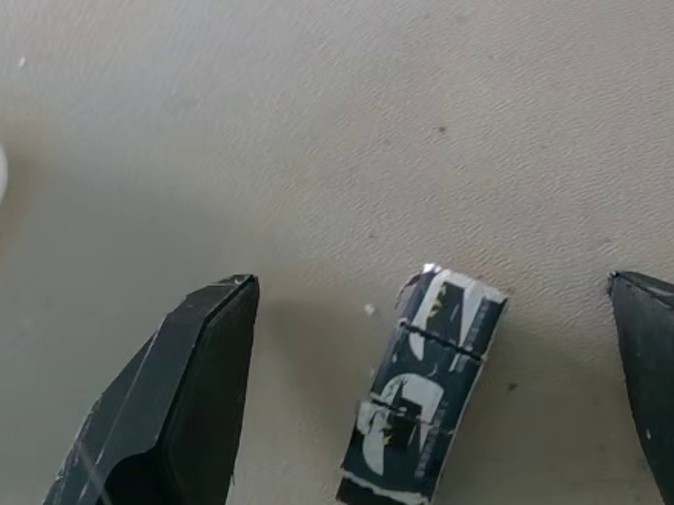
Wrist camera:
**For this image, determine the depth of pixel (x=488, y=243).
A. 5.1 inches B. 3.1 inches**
A

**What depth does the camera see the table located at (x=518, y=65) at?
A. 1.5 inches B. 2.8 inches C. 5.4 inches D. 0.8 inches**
C

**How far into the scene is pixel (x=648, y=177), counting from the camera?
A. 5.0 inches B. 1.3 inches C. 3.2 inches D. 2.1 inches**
A

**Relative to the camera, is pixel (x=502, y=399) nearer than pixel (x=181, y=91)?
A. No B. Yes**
B

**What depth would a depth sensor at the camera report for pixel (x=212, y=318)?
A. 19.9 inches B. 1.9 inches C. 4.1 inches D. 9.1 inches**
C

